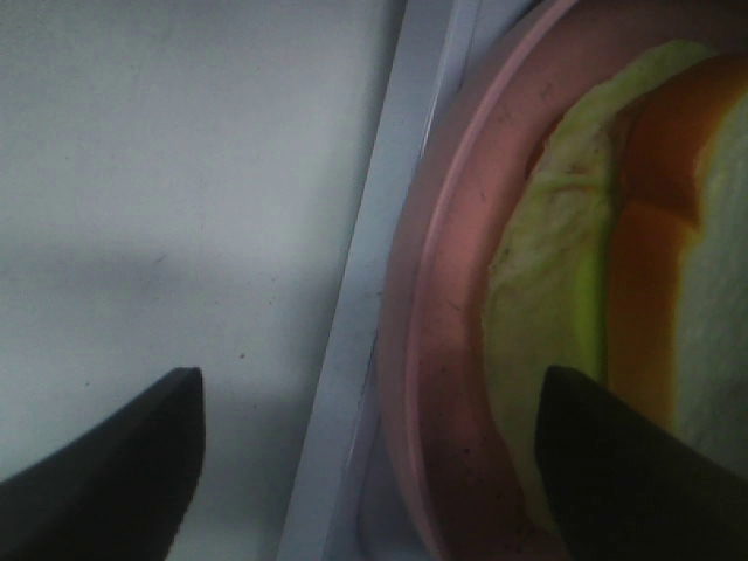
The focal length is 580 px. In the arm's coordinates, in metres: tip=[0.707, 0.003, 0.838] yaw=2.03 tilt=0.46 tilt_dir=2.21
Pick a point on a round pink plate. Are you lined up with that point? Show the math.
Round pink plate: at (452, 466)
Spot straight below the gripper: (251, 282)
Offset right in the picture ≈ 0.035 m
Offset up in the picture ≈ -0.036 m
Picture right, in the arm's axes = (cos(yaw), sin(yaw)) = (cos(2.03), sin(2.03)) = (-0.443, 0.896)
Picture up, in the arm's axes = (-sin(yaw), cos(yaw)) = (-0.896, -0.443)
Move = offset right × picture right + offset up × picture up = 0.035 × (-0.443, 0.896) + (-0.036) × (-0.896, -0.443) = (0.017, 0.047) m
Goal = tip + move = (0.707, 0.003) + (0.017, 0.047) = (0.724, 0.050) m
Length of the move = √(0.017² + 0.047²) = 0.050 m
Lined up (within 0.02 m)? 0.050 ≥ 0.02, so no
